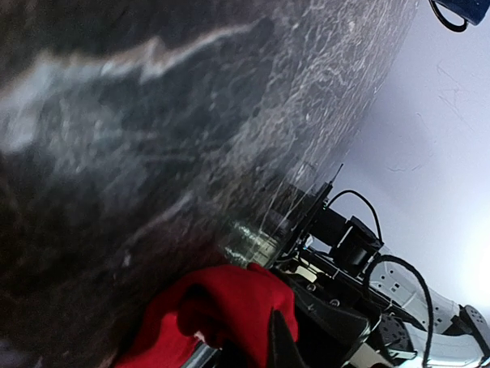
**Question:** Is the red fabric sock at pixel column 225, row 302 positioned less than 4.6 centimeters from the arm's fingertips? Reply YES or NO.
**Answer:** YES

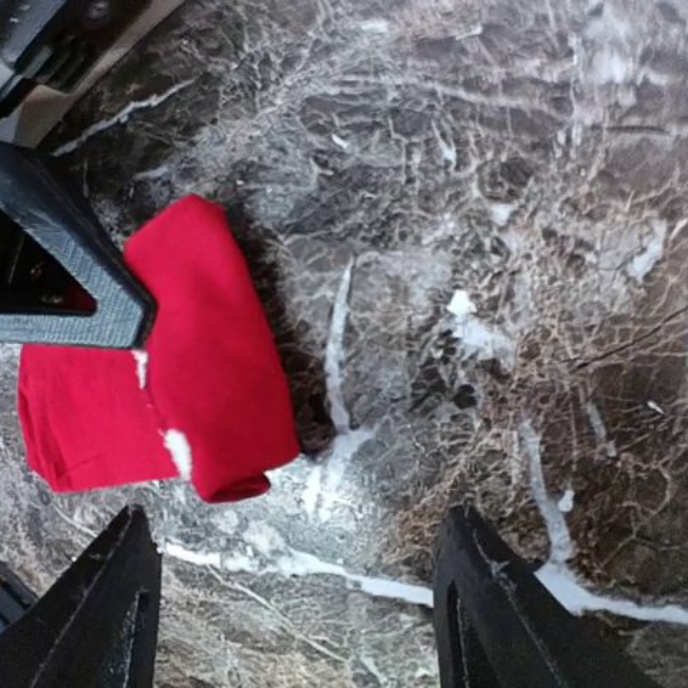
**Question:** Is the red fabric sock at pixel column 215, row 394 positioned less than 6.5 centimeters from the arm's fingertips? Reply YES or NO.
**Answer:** YES

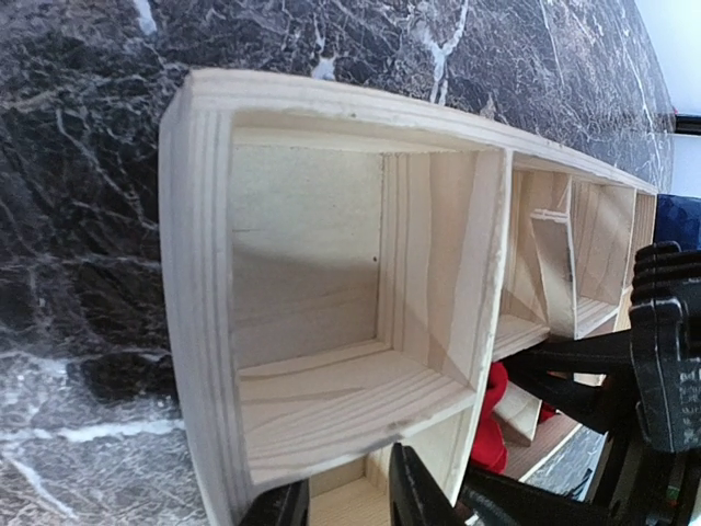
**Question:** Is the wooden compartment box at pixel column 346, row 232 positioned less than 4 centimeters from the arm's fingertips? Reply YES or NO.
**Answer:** NO

